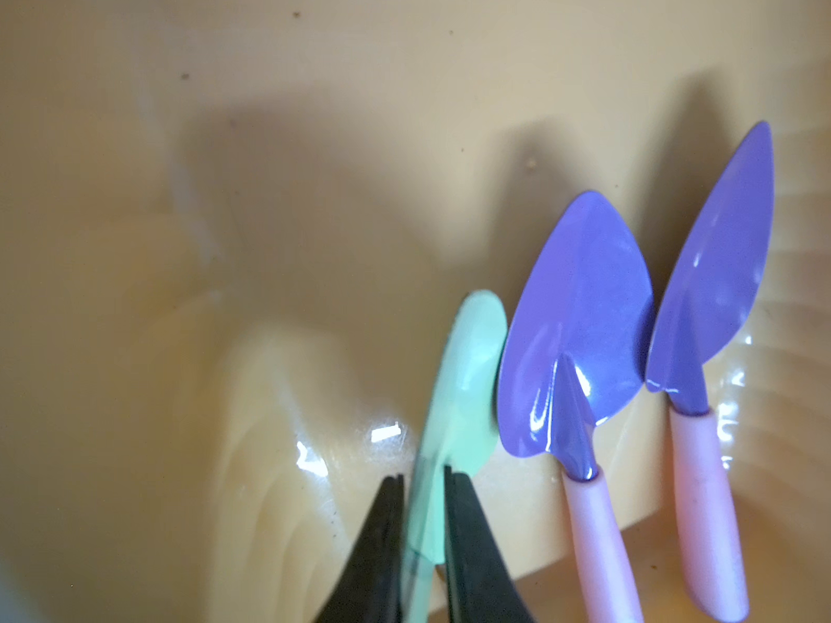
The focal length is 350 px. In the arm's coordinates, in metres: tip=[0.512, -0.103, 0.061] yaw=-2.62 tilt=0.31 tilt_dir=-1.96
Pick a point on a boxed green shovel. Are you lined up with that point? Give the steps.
Boxed green shovel: pixel (472, 377)
Going straight down, the gripper lands at: (419, 498)
Gap right in the image ≈ 0.024 m
Gap up in the image ≈ 0.021 m
Image right, in the arm's axes = (cos(yaw), sin(yaw)) = (cos(-2.62), sin(-2.62)) = (-0.867, -0.498)
Image up, in the arm's axes = (-sin(yaw), cos(yaw)) = (0.498, -0.867)
Move = gap right × image right + gap up × image up = 0.024 × (-0.867, -0.498) + 0.021 × (0.498, -0.867) = (-0.010, -0.030) m
New position = tip + move = (0.512, -0.103) + (-0.010, -0.030) = (0.502, -0.133) m
Distance to move = √((-0.010)² + (-0.030)²) = 0.032 m
Lined up (within 0.02 m)? 0.032 ≥ 0.02, so no
